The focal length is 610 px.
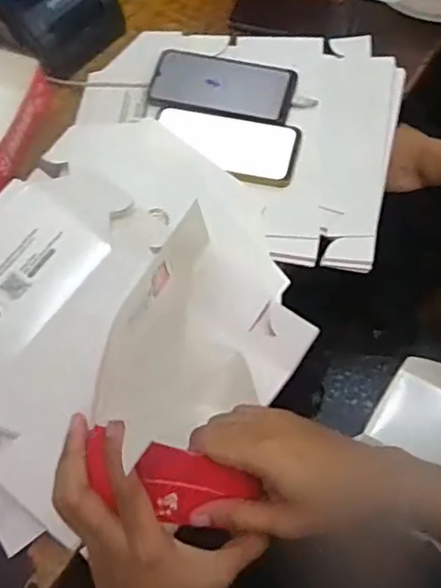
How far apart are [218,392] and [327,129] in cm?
33.3

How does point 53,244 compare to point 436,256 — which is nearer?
point 53,244

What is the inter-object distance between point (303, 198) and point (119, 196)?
0.195 metres

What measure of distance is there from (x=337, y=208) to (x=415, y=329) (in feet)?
1.995

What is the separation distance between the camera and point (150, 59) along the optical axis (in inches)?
29.17

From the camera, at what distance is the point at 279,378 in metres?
0.563

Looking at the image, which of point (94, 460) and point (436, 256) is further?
point (436, 256)

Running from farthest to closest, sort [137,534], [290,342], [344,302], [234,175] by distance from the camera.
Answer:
[344,302]
[234,175]
[290,342]
[137,534]

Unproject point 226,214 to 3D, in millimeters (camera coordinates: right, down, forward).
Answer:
(7, -84, 638)

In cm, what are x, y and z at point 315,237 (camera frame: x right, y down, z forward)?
(9.9, -5.9, 62.8)

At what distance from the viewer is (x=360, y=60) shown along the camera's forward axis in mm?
713

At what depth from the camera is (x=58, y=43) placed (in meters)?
0.749

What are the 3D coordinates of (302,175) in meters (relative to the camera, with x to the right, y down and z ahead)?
(0.091, -0.131, 0.665)

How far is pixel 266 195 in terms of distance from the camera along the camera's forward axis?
65.0cm

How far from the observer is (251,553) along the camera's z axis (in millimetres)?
369

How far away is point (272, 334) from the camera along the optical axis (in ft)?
1.896

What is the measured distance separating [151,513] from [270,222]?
0.357 metres

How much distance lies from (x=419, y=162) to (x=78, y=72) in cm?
44.7

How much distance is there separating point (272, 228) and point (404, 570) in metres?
0.351

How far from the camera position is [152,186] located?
647 millimetres

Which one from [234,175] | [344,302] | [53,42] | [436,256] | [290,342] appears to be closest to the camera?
[290,342]

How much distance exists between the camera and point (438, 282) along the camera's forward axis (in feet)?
4.413

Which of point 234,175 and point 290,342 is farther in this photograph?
point 234,175
